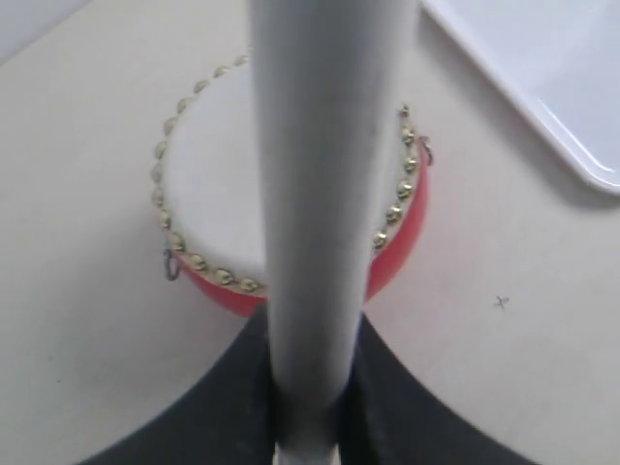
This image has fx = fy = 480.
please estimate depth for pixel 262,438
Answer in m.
0.072
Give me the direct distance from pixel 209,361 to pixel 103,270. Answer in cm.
9.7
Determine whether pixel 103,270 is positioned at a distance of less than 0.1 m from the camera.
Nope
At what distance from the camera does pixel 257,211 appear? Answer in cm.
20.5
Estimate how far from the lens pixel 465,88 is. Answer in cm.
33.0
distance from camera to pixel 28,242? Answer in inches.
13.2
